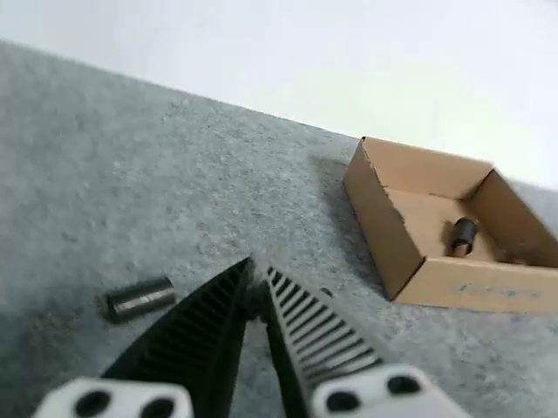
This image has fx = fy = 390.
Input: Compare the depth of pixel (17, 29) and pixel (296, 298). Which is farther?
Output: pixel (17, 29)
Input: Which has more distance from the camera: pixel (500, 350) or pixel (165, 172)?
Output: pixel (165, 172)
Input: Find the depth of pixel (469, 30).
Output: 407 millimetres
Input: From this vantage point, how far off is pixel (438, 54)?
Output: 422 millimetres
